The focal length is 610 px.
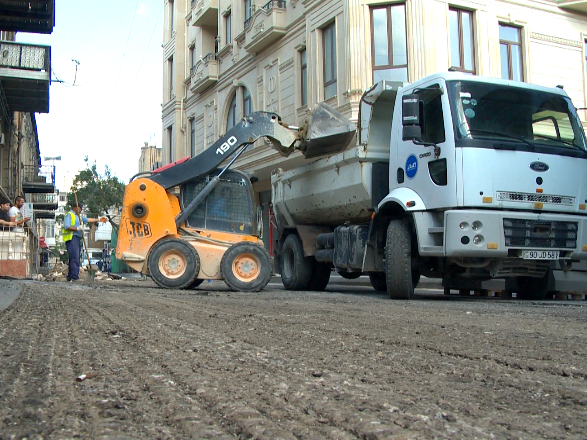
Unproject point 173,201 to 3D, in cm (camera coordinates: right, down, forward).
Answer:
(-201, -30, 1014)

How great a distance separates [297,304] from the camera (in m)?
6.65

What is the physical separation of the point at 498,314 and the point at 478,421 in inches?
153

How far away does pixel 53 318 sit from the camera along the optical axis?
4.54 meters

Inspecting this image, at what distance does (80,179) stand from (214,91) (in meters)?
22.3

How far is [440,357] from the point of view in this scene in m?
3.08

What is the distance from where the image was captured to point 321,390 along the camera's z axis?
2309mm

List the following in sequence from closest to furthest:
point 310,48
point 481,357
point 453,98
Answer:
point 481,357 < point 453,98 < point 310,48

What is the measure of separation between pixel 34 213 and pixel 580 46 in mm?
38379

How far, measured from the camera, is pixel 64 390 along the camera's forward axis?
2201mm

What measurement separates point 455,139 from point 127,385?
5.92m

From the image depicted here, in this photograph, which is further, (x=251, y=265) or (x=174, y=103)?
(x=174, y=103)

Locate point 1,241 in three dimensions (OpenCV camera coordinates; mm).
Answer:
(-6675, 499, 13690)

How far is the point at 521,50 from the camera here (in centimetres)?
1785

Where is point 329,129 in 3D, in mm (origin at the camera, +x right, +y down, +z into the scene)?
(593, -1483, 10042)

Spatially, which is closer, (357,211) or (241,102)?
(357,211)

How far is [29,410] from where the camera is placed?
192cm

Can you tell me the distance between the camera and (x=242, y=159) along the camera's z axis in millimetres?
22512

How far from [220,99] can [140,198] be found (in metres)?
16.0

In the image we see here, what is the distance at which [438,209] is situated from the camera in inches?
304

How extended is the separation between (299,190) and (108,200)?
34416 mm

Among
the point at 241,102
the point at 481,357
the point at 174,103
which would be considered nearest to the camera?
the point at 481,357

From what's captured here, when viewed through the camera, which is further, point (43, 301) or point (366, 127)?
point (366, 127)
